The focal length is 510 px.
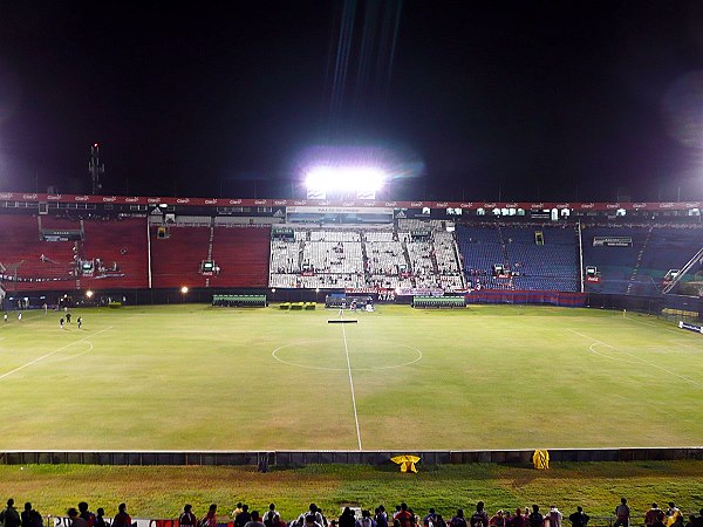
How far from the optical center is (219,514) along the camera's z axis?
13.0m

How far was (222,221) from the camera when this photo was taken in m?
77.9

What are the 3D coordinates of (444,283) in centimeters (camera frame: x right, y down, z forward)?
(1298, 286, 7169)

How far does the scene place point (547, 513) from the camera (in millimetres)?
12344

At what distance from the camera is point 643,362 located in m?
31.3

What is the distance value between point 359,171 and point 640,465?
6381cm

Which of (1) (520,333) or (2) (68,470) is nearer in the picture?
(2) (68,470)

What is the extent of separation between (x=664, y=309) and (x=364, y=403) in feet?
152

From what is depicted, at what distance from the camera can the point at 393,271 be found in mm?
73188

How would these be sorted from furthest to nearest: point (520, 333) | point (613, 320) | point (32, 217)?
point (32, 217)
point (613, 320)
point (520, 333)

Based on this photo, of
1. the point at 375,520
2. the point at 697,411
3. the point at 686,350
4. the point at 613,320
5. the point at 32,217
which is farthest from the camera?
the point at 32,217

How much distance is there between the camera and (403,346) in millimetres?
36406

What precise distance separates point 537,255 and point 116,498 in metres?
71.2

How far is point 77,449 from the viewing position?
1683cm

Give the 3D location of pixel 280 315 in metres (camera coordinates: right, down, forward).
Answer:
(-7.44, 5.47, 54.03)

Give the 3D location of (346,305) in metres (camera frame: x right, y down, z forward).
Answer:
(-0.65, 5.11, 63.22)

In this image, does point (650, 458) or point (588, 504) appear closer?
point (588, 504)

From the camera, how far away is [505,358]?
3212 cm

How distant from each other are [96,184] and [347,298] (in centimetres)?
4258

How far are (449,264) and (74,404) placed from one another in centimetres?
5929

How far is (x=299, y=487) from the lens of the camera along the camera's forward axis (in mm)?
14625

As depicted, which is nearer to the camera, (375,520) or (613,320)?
(375,520)

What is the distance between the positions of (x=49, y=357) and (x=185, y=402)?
14180mm
